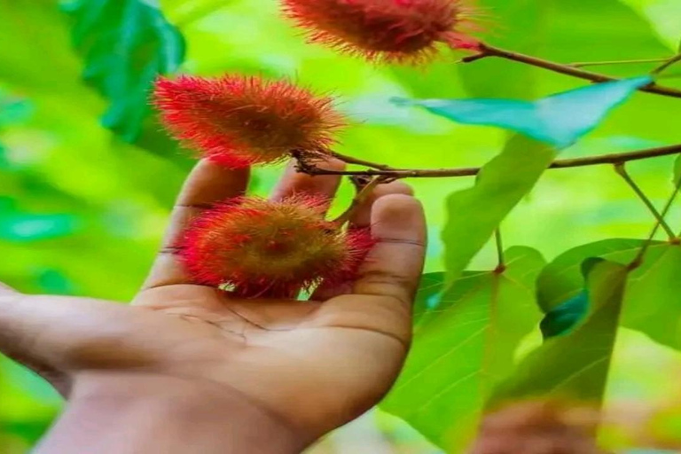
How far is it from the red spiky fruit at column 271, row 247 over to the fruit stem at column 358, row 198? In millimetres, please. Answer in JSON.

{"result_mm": 37}

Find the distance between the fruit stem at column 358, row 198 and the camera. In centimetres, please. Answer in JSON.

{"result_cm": 41.3}

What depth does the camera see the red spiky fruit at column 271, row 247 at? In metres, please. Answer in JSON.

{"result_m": 0.392}

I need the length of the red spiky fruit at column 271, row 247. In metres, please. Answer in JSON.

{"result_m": 0.057}

